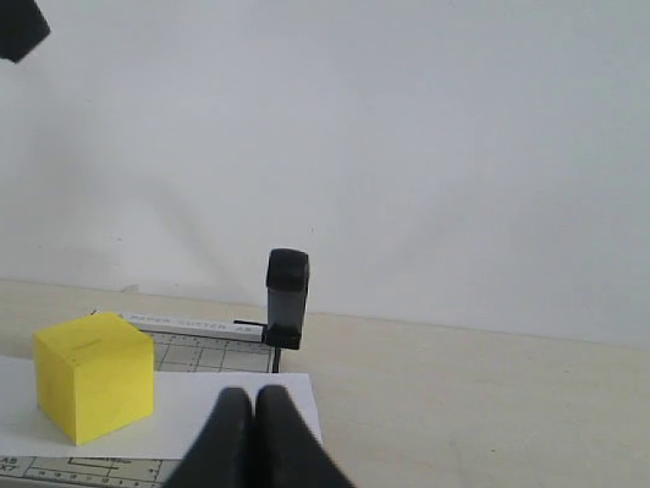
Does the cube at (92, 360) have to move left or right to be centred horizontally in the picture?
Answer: Right.
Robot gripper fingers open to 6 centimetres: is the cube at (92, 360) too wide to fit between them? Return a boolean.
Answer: True
